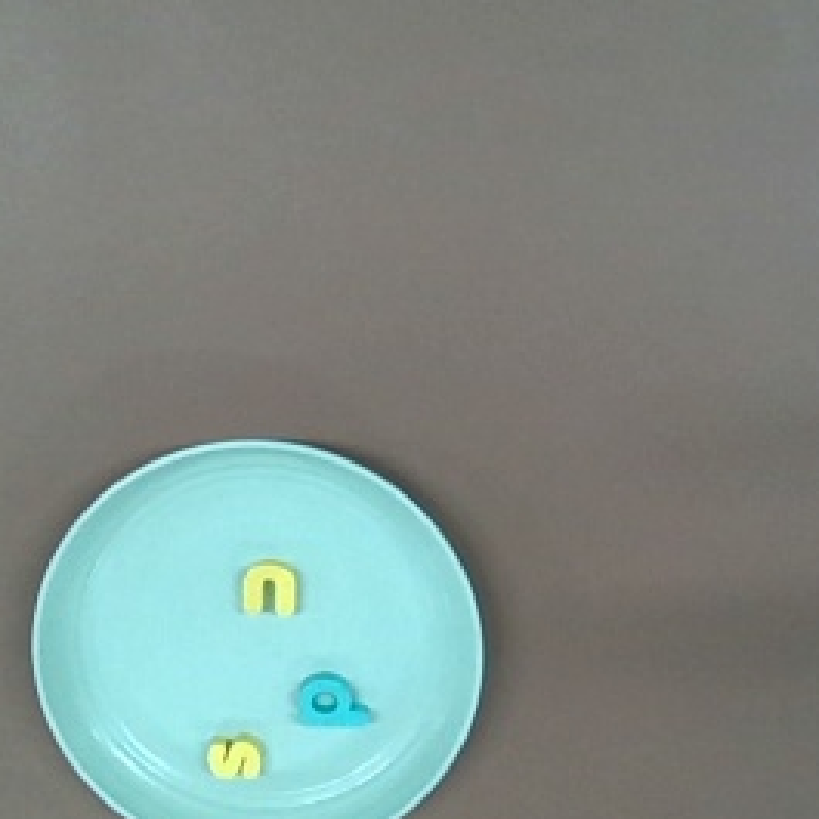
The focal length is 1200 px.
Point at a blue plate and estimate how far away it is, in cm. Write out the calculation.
Pixel: (196, 666)
Edges: (103, 496), (413, 806)
Size in the image = sqrt((413 - 103)^2 + (806 - 496)^2) = 438 px
Actual size: about 19.6 cm
Distance from the camera = focal length * actual size / size in the image = 1200 * 19.6 / 438 = 53.7 cm
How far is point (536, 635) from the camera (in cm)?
54.6
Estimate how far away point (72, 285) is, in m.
0.508
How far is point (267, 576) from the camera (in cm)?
53.5
